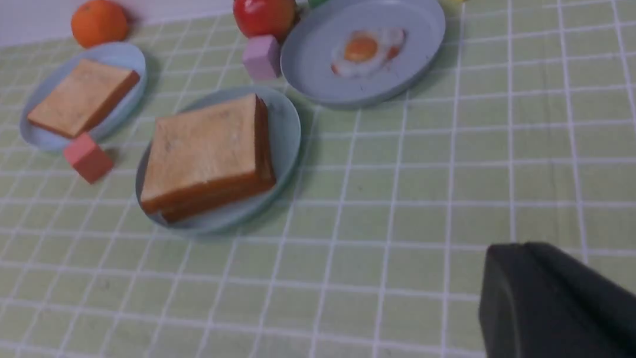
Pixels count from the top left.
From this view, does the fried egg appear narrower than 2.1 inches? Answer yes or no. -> no
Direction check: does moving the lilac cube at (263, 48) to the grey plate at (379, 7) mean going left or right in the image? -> right
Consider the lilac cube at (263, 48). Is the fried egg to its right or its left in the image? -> right
